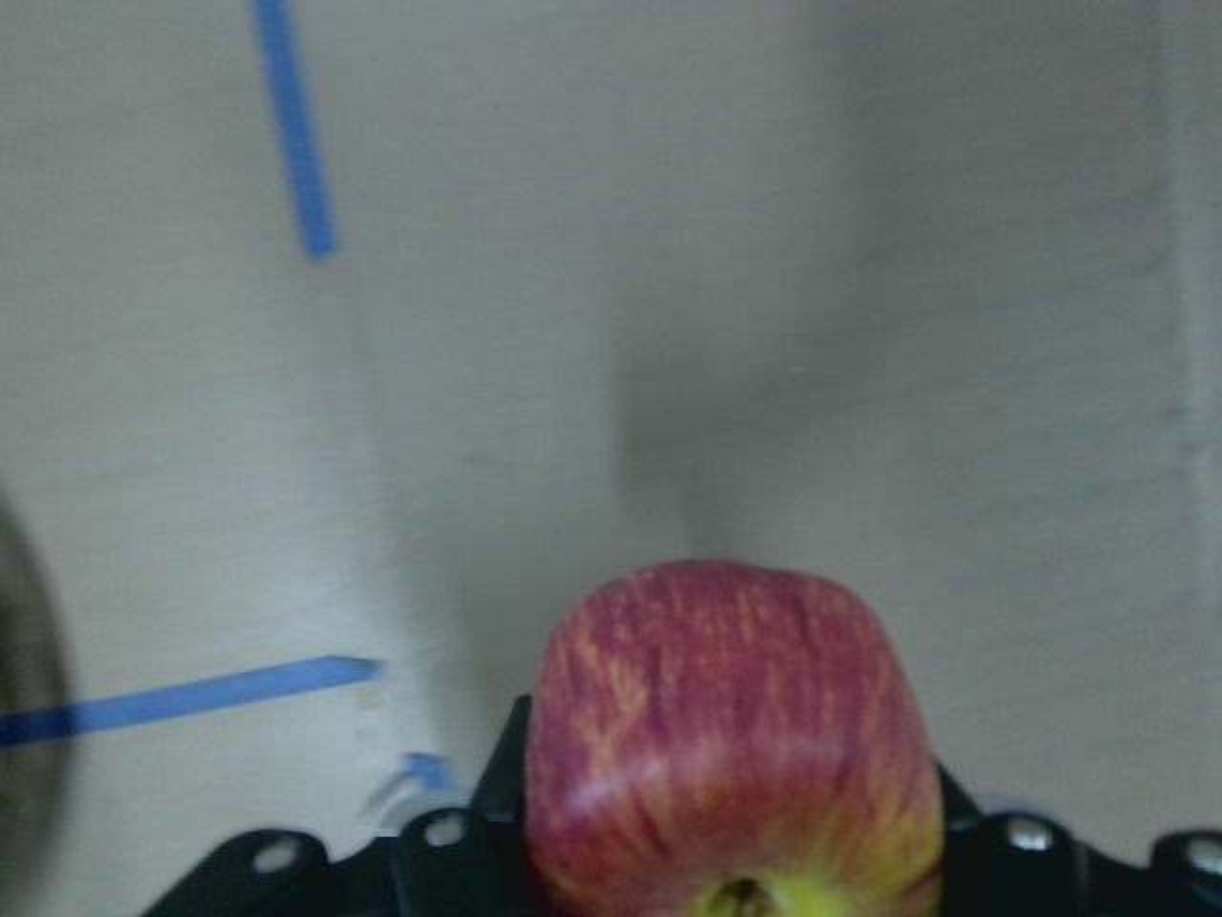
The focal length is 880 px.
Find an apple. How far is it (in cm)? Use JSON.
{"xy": [732, 763], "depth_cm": 10.9}
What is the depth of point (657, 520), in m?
0.232
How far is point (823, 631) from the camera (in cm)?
12.3
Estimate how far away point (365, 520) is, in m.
0.233
